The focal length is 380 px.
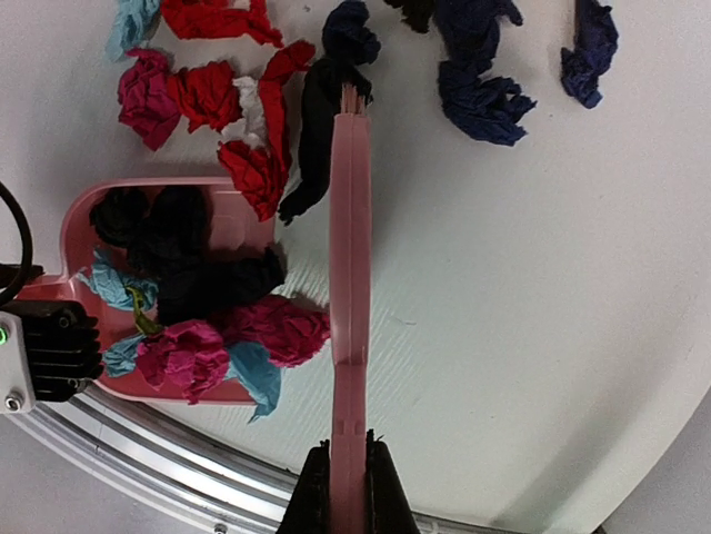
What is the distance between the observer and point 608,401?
26.5 cm

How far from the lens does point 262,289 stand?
8.24 inches

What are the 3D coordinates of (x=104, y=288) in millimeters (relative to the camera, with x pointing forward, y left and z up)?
(196, 145, -12)

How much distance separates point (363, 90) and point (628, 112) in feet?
0.635

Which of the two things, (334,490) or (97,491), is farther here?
(97,491)

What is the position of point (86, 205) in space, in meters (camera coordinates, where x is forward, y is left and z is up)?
(0.178, 0.147, 0.035)

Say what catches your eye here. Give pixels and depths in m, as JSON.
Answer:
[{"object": "pink brush", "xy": [348, 278], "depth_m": 0.090}, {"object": "metal rail", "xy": [167, 456], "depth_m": 0.242}]

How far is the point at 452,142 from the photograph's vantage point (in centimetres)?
20.9

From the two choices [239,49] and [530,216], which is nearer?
[239,49]

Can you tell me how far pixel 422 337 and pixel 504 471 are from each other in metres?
0.159

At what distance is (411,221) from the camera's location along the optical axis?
21.9 centimetres

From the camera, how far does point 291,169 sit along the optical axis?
0.681 feet

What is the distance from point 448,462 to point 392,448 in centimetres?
5.0

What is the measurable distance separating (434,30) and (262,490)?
1.102 feet

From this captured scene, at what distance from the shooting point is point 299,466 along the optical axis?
260 millimetres

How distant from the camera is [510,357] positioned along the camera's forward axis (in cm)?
24.5

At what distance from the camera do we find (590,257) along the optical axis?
23.1cm

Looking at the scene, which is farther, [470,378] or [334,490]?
[470,378]
